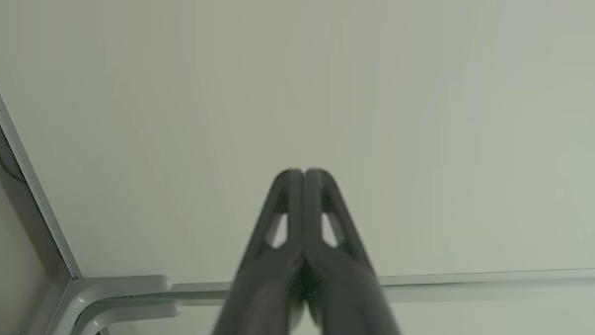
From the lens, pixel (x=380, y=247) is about 85 centimeters away.
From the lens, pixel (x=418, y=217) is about 81 centimeters away.
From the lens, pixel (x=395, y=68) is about 65 centimeters away.
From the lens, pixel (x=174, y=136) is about 72 centimeters away.
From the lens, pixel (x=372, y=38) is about 63 centimeters away.
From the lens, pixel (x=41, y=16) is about 62 centimeters away.
